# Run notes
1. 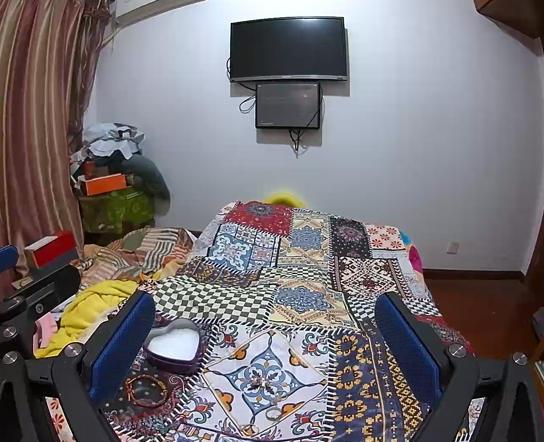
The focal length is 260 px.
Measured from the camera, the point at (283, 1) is 50.7 in away.
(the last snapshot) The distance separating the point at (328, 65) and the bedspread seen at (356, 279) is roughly 49.4 in.
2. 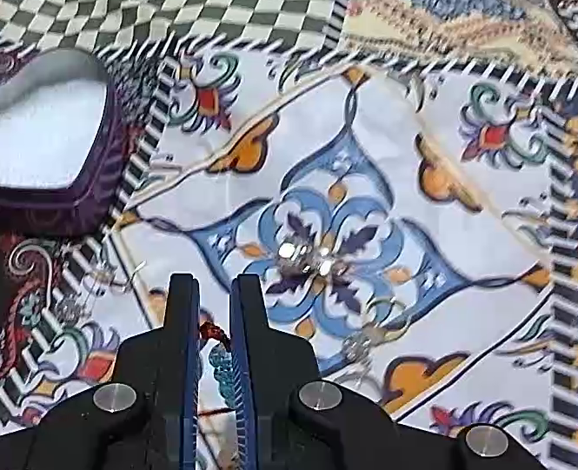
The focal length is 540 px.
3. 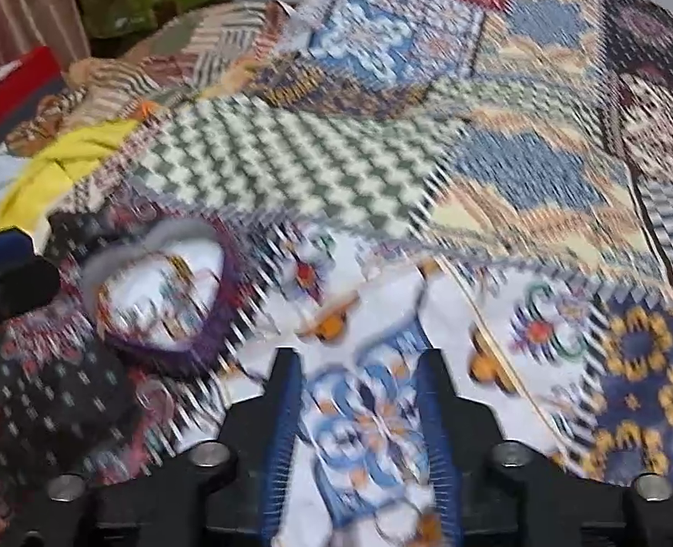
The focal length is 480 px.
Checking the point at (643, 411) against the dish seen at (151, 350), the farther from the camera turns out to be the dish seen at (151, 350).
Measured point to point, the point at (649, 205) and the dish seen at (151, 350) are 16.0 in apart.
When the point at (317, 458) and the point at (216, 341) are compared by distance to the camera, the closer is the point at (317, 458).
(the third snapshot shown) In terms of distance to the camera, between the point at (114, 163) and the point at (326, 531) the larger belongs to the point at (114, 163).
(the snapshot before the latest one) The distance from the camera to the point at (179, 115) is 10.4 in.
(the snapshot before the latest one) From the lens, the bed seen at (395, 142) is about 9.2 in away.
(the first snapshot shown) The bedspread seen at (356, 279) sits 28.7 in from the camera.
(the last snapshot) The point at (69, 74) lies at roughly 35.7 in from the camera.
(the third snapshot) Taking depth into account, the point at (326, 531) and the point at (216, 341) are 4.9 in apart.
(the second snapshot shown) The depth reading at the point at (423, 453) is 2.9 in.
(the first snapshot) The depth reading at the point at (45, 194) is 52.0 in.
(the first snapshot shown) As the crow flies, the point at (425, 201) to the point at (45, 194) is 102.9 in.
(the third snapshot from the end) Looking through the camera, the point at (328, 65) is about 52.5 in away.
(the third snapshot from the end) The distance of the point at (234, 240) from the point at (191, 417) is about 24.1 in.
